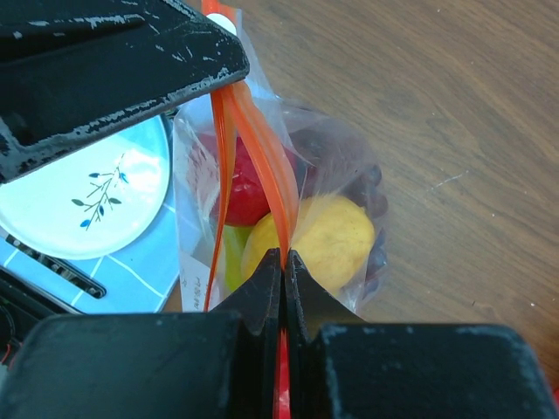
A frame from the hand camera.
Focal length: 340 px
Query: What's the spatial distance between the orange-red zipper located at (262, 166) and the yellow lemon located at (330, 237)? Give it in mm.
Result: Somewhere around 97 mm.
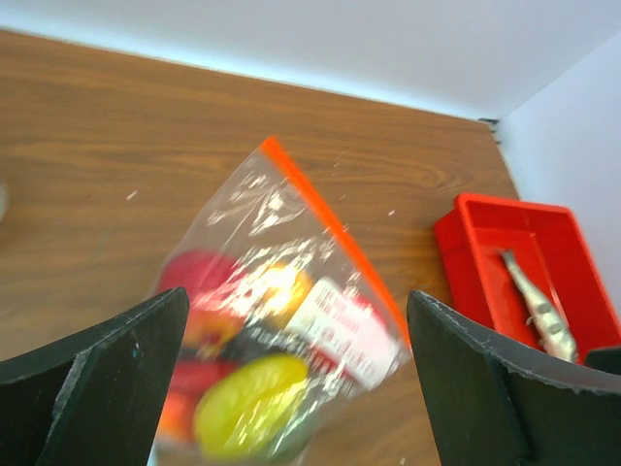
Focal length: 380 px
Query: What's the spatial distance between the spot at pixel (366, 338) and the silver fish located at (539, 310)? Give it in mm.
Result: Somewhere around 414 mm.
